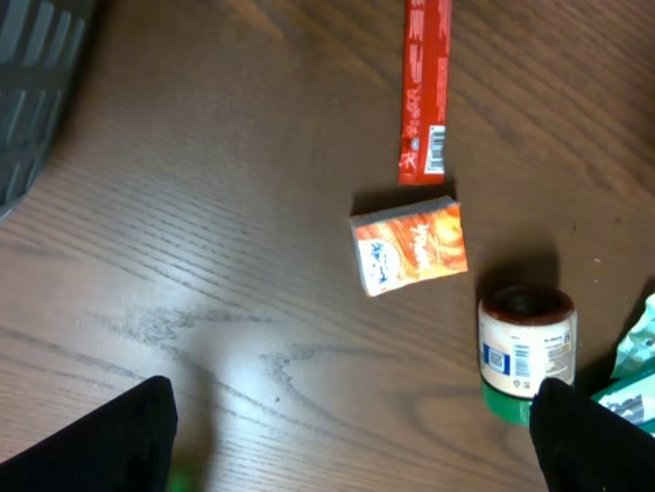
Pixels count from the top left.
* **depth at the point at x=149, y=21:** 26.8 centimetres.
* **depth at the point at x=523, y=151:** 31.6 centimetres.
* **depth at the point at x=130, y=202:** 29.6 centimetres.
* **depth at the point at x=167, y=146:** 28.8 centimetres.
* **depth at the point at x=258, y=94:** 28.6 centimetres.
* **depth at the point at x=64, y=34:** 22.8 centimetres.
